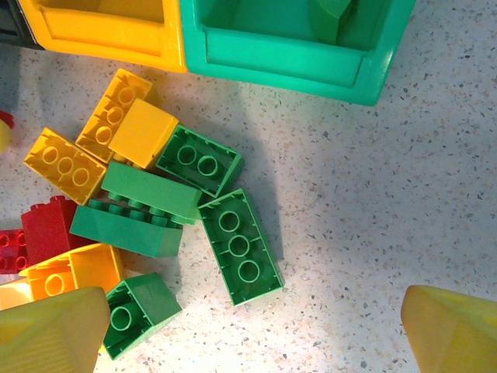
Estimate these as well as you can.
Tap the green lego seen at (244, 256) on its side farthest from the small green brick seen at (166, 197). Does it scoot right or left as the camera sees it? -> Left
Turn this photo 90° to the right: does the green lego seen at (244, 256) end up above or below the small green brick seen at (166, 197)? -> Below
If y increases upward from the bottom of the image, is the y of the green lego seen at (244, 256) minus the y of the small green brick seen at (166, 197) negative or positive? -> Negative
